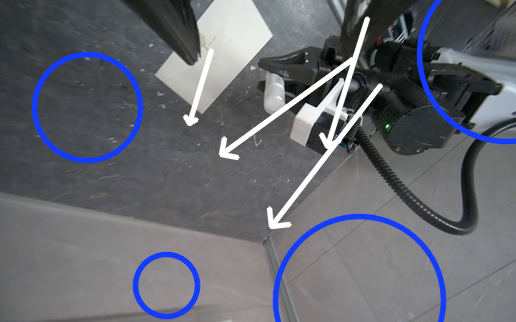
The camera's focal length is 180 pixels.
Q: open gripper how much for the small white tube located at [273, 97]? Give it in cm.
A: 2.7 cm
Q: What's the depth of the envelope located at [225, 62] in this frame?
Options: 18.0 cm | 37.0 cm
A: 37.0 cm
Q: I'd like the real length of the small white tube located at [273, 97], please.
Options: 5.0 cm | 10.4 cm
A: 5.0 cm
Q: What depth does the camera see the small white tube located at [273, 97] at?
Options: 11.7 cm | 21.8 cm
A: 21.8 cm
